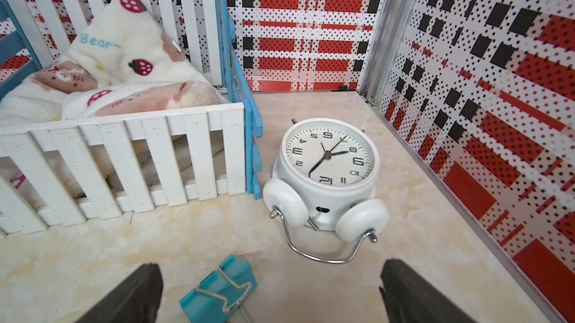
Along the tool's pointing axis, how far past the tip is the teal binder clip at (x=218, y=297)?
(A) 2.6 cm
(B) 1.3 cm
(C) 1.8 cm
(D) 3.7 cm
(D)
How far do I shift left or right to line up with the white alarm clock?
(A) right: 4.5 cm
(B) left: 4.5 cm
(A)
How much should the hand move in the plane normal to the approach direction to point right at the teal binder clip at (x=218, y=297)?
(A) right: 3.5 cm and up: 6.8 cm
(B) left: 3.5 cm and up: 6.8 cm
(C) left: 3.5 cm and down: 6.8 cm
(D) right: 3.5 cm and down: 6.8 cm
(C)
